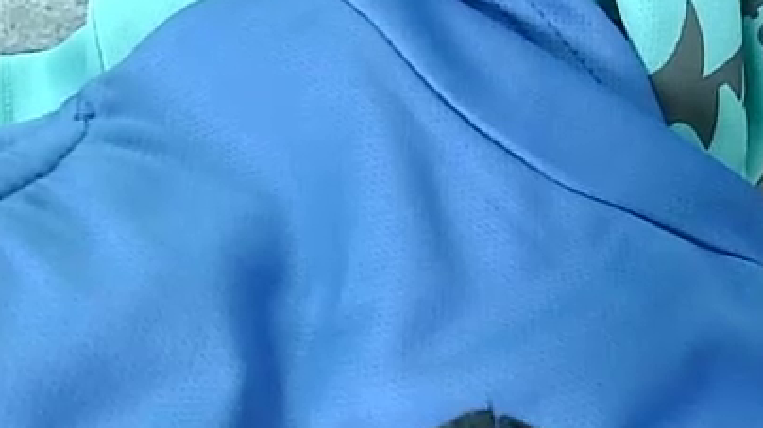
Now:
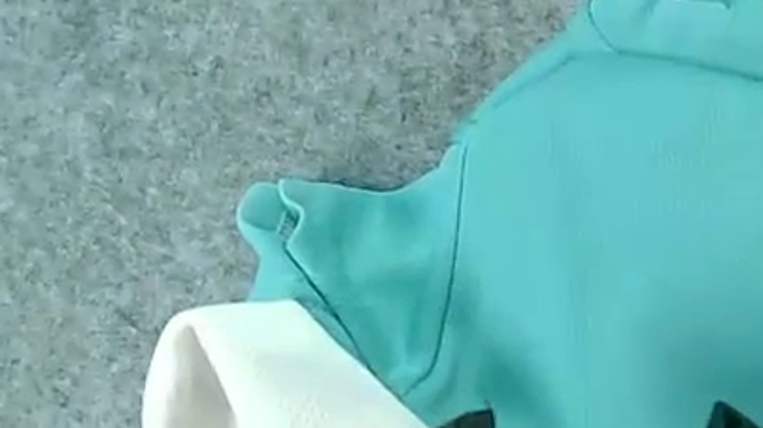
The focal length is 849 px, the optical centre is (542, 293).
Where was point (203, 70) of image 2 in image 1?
out of view
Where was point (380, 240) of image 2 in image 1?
[50, 99]
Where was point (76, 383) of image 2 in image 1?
out of view
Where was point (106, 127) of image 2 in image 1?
out of view
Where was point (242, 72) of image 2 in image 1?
out of view
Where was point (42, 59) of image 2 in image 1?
out of view
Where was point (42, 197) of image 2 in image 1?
out of view
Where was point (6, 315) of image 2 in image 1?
out of view
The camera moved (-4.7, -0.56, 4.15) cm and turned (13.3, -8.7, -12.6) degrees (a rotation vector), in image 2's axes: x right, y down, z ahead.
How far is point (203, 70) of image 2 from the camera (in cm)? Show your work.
Same point in image 1: out of view, so can't triangulate
Depth ≈ 24.9 cm
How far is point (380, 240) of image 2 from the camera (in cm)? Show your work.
Same point in image 1: (50, 99)
Lens distortion: small
Without the rotation = (50, 99) rotated by (-13.3, 8.7, 12.6) degrees = (250, 226)
Shift in x = 250 - 380 = -130 px
Pixels from centre = 250 - 542 = -292 px
Depth = (focal length × move right - pixels from centre × move ahead) / shift = (849 × (-4.7) - (-292) × 4.15) / (-130) = (-3990.3 - (-1211.8)) / (-130) = -2778.5 / (-130) = 21.4 cm
